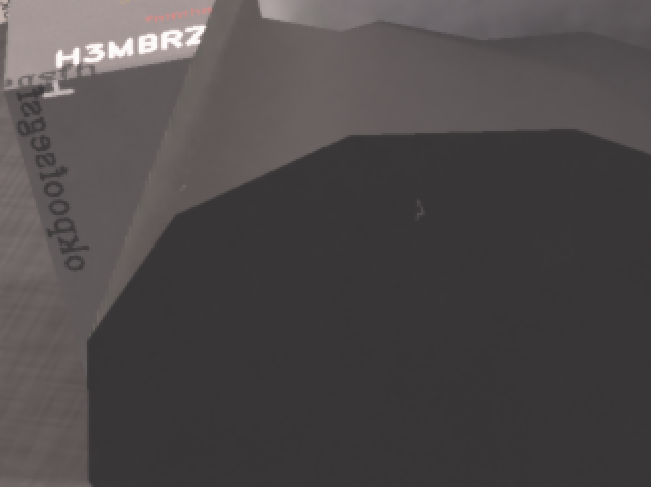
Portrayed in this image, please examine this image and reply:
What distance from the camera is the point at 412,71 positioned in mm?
254

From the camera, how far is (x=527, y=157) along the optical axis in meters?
0.245

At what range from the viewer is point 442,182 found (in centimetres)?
24.9

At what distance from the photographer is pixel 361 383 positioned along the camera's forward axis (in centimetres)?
27.0

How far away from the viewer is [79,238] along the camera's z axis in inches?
20.60

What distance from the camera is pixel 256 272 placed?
262mm
